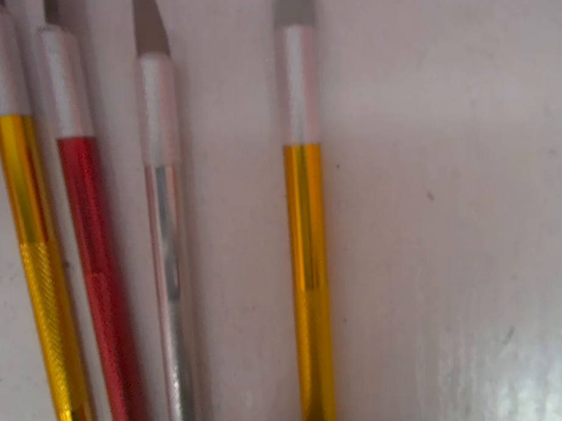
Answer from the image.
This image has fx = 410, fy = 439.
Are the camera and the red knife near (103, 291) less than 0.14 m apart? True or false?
True

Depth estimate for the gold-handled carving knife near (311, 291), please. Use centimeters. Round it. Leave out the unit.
8

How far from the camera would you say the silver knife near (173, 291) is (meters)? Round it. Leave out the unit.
0.09

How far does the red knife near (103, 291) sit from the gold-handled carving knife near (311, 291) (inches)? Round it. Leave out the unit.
2

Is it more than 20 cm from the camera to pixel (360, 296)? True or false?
False

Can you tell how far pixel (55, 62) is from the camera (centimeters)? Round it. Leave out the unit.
9

